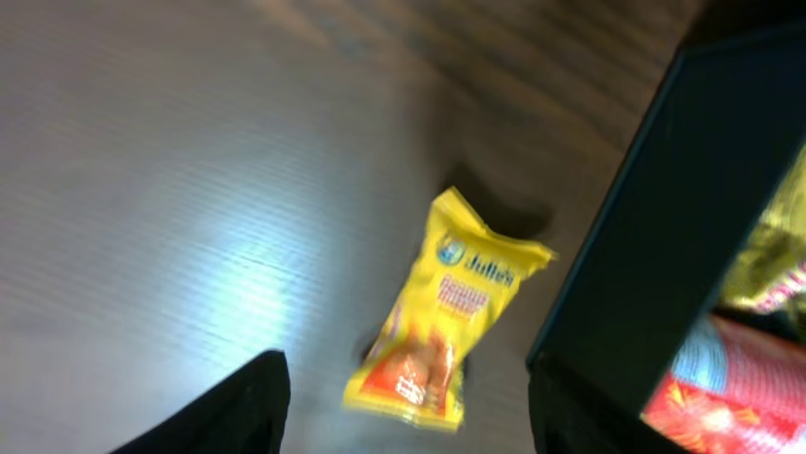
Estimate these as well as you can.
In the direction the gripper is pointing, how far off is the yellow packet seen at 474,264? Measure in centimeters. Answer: Looks like 9.0 centimeters.
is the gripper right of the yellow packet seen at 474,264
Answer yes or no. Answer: No.
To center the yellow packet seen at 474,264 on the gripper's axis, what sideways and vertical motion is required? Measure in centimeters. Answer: Shift 3.2 centimeters to the right and 2.5 centimeters down.
